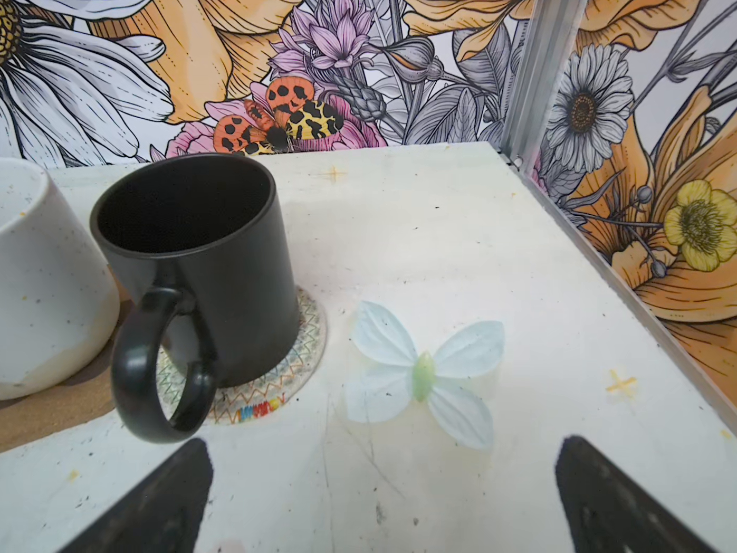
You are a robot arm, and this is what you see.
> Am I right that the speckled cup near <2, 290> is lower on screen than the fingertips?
No.
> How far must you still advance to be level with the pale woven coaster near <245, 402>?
About 0.083 metres.
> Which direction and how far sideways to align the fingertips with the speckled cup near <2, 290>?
Left: 0.165 metres.
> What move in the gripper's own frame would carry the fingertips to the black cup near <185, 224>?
Left: 0.113 metres; up: 0.009 metres; forward: 0.131 metres.
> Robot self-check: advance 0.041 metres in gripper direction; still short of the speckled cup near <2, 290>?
Yes.
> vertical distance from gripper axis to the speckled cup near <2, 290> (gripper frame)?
Up: 0.005 metres.
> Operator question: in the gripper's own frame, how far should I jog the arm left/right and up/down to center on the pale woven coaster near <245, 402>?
Left: 0.076 metres; down: 0.072 metres.
